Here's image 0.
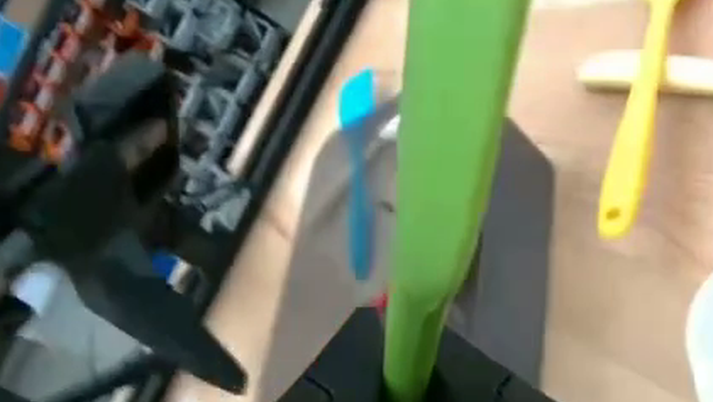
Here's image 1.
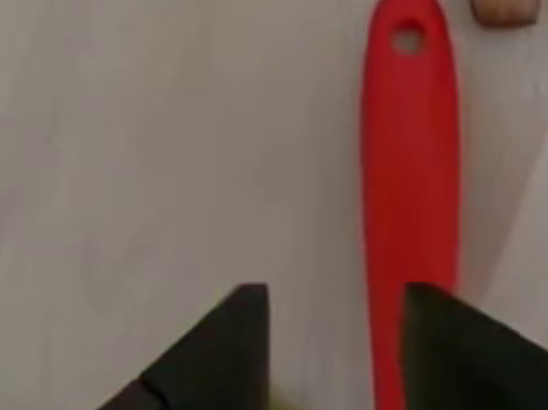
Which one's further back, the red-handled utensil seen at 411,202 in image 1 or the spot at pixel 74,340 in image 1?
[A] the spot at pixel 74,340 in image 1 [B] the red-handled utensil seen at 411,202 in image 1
[A] the spot at pixel 74,340 in image 1

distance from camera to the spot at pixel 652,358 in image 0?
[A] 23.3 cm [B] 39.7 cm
[A] 23.3 cm

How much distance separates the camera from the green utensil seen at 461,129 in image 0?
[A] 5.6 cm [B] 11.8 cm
[A] 5.6 cm

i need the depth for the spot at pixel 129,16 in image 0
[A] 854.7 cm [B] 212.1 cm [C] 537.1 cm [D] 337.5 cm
[B] 212.1 cm

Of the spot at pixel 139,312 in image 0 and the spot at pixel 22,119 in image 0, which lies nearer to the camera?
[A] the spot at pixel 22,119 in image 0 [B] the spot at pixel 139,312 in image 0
[B] the spot at pixel 139,312 in image 0

